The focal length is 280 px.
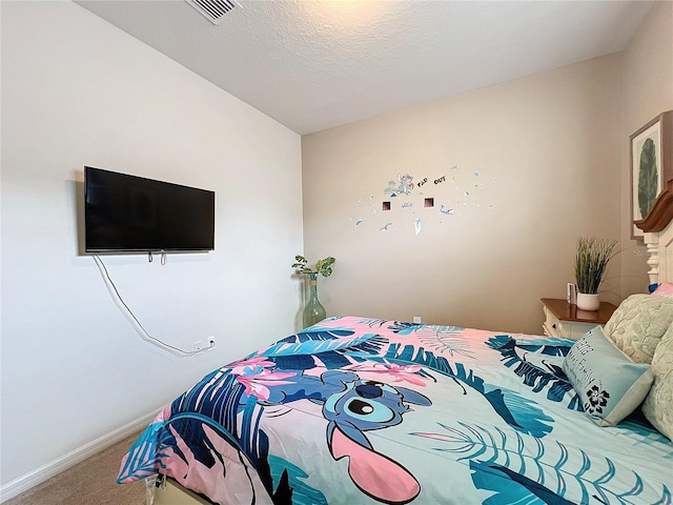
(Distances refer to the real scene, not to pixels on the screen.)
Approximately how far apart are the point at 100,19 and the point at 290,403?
8.57 feet

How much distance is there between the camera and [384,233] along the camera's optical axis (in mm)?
3229

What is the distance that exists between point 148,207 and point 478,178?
9.36ft

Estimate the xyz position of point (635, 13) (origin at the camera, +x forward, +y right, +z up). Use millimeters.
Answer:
(1825, 1966, 1572)

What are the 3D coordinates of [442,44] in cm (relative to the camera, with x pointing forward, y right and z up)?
(210, 80, 157)

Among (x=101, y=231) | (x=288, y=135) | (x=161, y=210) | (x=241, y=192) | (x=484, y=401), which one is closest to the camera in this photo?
(x=484, y=401)

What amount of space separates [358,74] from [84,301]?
8.74ft

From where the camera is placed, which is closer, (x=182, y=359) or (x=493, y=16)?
(x=493, y=16)

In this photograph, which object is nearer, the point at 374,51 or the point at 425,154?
the point at 374,51

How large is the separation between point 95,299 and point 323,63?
7.90ft

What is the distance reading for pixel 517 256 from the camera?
2590mm

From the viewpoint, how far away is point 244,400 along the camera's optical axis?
1.05 m

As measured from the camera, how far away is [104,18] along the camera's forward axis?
1.82m

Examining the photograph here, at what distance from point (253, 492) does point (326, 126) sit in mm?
3500

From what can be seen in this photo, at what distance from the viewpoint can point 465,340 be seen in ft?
5.50

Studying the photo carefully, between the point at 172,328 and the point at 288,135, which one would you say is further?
the point at 288,135

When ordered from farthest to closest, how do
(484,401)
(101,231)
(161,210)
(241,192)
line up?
(241,192) > (161,210) > (101,231) > (484,401)

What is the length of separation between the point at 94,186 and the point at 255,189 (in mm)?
1507

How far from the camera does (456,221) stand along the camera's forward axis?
2.83 metres

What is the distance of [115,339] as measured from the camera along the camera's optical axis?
73.8 inches

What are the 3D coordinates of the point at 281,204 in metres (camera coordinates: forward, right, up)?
(3.41, -0.68, 0.59)

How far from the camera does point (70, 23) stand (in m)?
1.69

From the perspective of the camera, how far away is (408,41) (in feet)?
6.76
